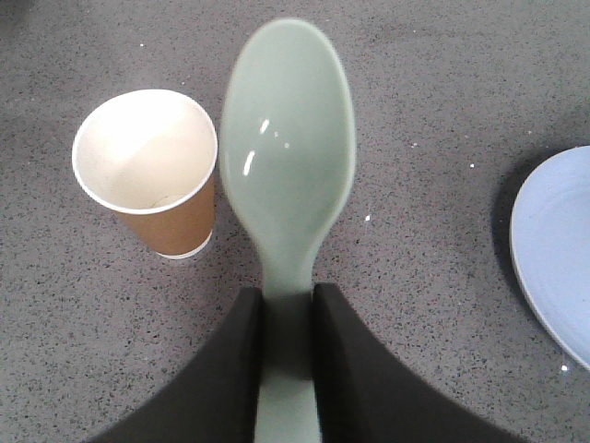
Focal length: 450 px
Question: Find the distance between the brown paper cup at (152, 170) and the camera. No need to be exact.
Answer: approx. 35 centimeters

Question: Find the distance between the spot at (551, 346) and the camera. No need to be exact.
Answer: approx. 37 centimeters

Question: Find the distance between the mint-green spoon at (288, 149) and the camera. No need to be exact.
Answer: approx. 14 centimeters

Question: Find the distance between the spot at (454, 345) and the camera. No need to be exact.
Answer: approx. 36 centimeters

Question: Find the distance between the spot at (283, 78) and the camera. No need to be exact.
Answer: approx. 15 centimeters

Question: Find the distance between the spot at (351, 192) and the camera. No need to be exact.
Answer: approx. 42 centimeters

